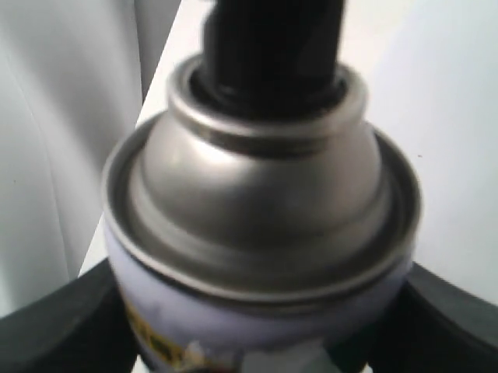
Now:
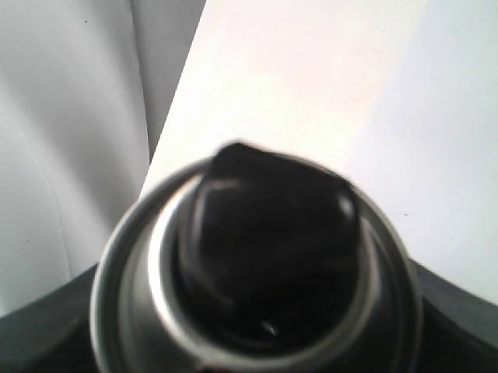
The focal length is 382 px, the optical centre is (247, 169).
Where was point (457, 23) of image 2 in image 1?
out of view
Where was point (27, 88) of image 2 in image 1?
[16, 26]
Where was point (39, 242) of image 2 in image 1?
[27, 190]
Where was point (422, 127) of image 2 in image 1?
[442, 74]
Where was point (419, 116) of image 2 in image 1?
[440, 63]
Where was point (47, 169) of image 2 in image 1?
[36, 114]
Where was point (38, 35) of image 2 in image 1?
out of view
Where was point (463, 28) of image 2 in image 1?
out of view
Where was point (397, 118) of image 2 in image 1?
[415, 65]
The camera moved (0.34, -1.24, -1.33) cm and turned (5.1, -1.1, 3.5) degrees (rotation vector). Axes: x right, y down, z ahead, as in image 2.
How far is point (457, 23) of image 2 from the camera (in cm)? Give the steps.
Same point in image 1: out of view, so can't triangulate
Depth ~ 18.8 cm
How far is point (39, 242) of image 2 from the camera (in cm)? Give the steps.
Same point in image 1: (27, 190)
Lens distortion: small
Without the rotation = (27, 190) rotated by (-5.1, 1.1, -3.5) degrees = (37, 237)
Parallax in y = 237 - 242 = -5 px, too small to triangulate
Depth ~ 75.7 cm
